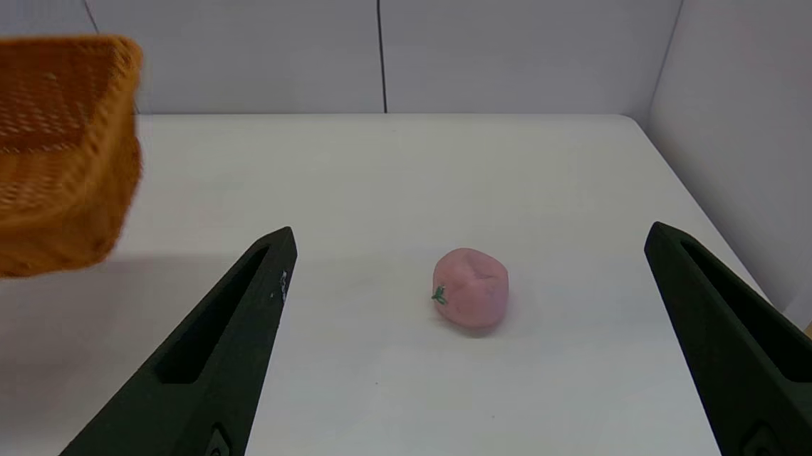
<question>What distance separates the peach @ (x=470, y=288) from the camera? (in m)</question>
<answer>0.307 metres</answer>
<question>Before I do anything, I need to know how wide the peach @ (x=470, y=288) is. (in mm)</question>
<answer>52 millimetres</answer>
